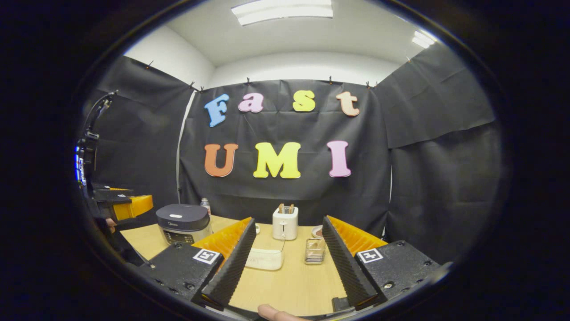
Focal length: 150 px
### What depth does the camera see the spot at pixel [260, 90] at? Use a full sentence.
In this image, the depth of the spot at pixel [260, 90] is roughly 119.3 centimeters.

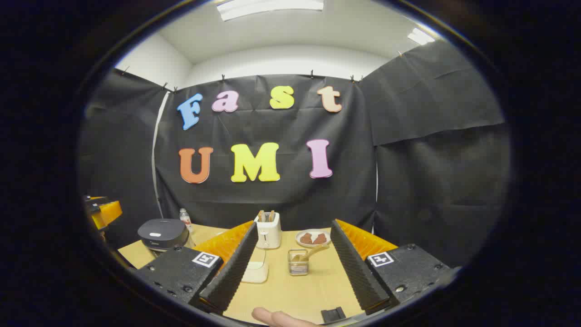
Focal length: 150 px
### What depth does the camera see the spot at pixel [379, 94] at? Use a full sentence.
In this image, the depth of the spot at pixel [379, 94] is roughly 90.9 centimeters.

